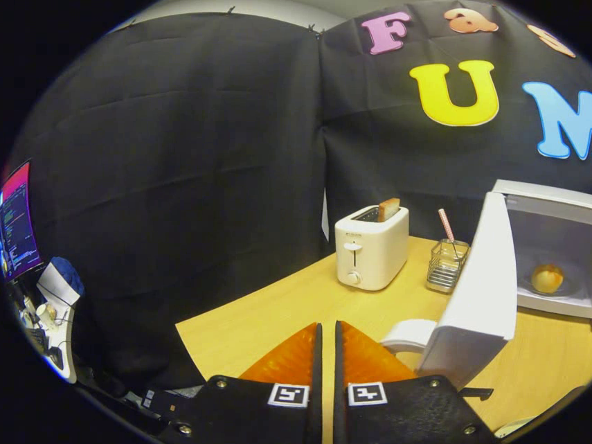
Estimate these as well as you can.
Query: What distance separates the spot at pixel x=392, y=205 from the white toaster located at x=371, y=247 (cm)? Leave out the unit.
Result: 13.7
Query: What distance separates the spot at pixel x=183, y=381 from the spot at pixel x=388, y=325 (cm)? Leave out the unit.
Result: 98.6
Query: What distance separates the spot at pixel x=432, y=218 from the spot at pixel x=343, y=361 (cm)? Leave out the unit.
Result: 76.1
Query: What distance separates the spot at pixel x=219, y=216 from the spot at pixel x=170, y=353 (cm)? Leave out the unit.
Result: 67.0
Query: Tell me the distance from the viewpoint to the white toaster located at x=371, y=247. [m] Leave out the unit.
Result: 0.420
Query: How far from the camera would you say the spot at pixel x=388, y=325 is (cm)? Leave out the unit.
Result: 34.3
